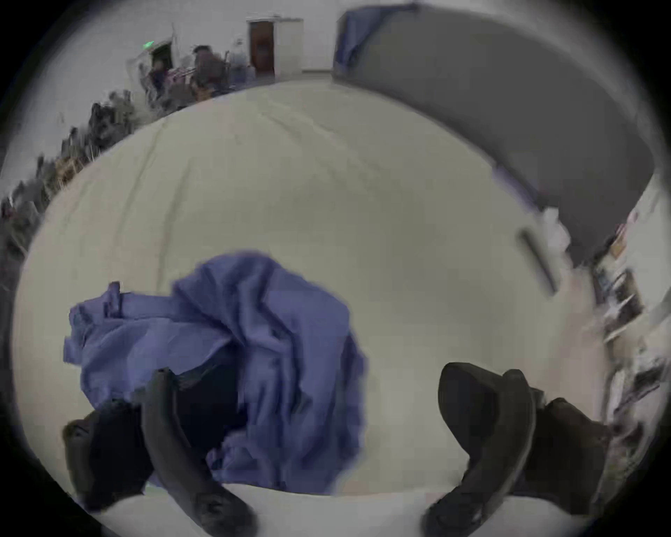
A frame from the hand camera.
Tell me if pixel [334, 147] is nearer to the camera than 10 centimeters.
no
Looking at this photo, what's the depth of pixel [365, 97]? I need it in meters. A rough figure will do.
~0.47 meters
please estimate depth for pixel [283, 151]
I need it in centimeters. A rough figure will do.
~27 centimeters
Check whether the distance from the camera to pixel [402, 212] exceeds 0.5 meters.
no
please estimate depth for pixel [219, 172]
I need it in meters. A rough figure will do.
~0.25 meters
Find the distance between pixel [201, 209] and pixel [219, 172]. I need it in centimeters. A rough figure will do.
~8 centimeters
